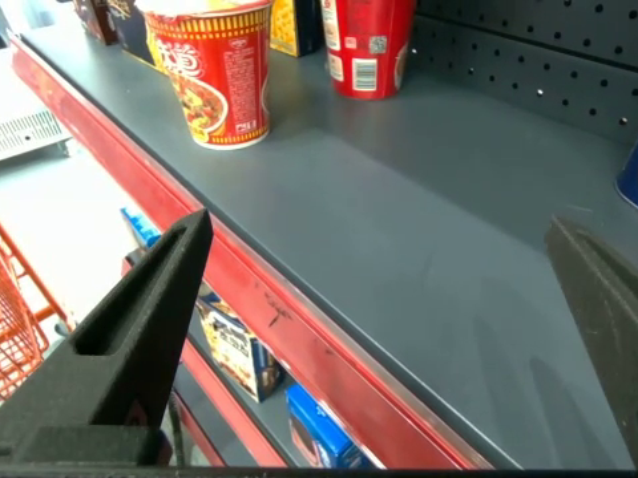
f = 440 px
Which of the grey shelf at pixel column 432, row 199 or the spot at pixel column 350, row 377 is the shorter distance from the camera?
spot at pixel column 350, row 377
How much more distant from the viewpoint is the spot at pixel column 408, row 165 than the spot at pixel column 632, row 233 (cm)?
6.9
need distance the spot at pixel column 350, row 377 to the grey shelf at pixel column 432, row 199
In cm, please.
14.0
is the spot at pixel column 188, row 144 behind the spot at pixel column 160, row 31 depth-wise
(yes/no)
Yes
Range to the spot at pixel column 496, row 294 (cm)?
24.3
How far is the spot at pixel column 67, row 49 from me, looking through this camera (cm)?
56.4
